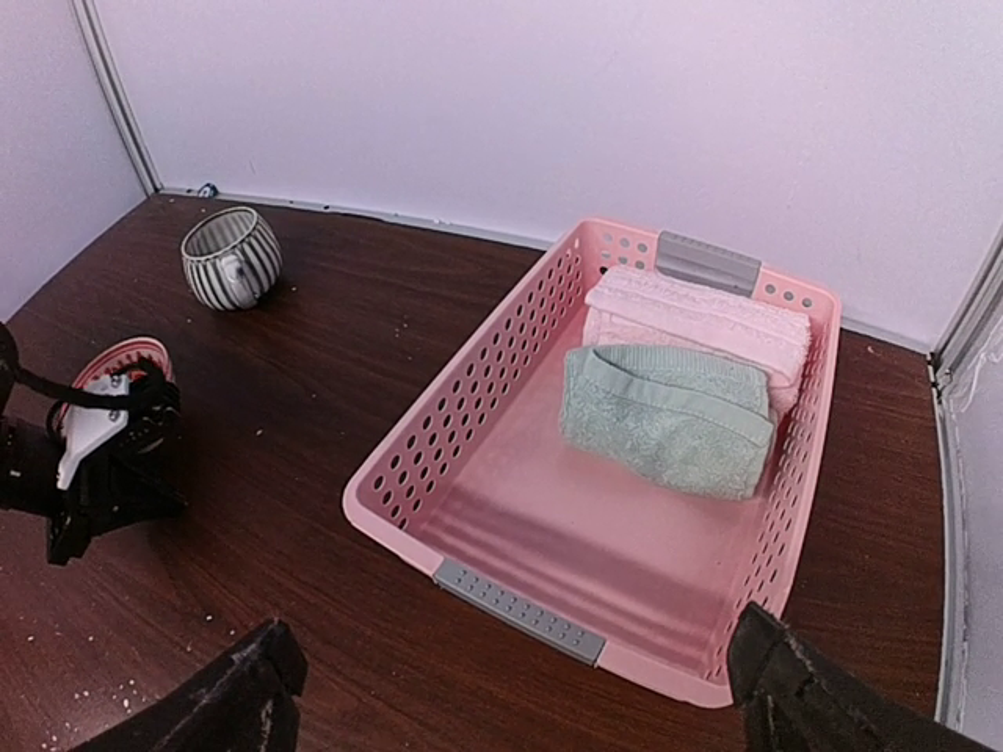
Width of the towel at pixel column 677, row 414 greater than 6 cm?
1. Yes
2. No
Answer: 1
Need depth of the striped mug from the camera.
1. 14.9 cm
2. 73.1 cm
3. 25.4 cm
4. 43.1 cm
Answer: 4
